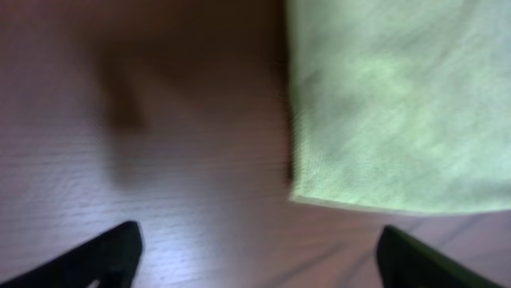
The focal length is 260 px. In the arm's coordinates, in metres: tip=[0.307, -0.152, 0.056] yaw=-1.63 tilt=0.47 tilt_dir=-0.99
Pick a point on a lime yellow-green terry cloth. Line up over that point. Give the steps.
Lime yellow-green terry cloth: pixel (402, 61)
Where the gripper would land: (214, 182)
Offset right in the image ≈ 0.137 m
Offset up in the image ≈ 0.077 m
Image right, in the arm's axes = (cos(yaw), sin(yaw)) = (cos(-1.63), sin(-1.63)) = (-0.059, -0.998)
Image up, in the arm's axes = (-sin(yaw), cos(yaw)) = (0.998, -0.059)
Move = offset right * image right + offset up * image up = 0.137 * (-0.059, -0.998) + 0.077 * (0.998, -0.059) = (0.069, -0.141) m
Target = tip + move = (0.307, -0.152) + (0.069, -0.141) = (0.376, -0.293) m
Distance to move = sqrt(0.069^2 + (-0.141)^2) = 0.157 m
Lined up already (within 0.02 m)? 0.157 >= 0.02, so no
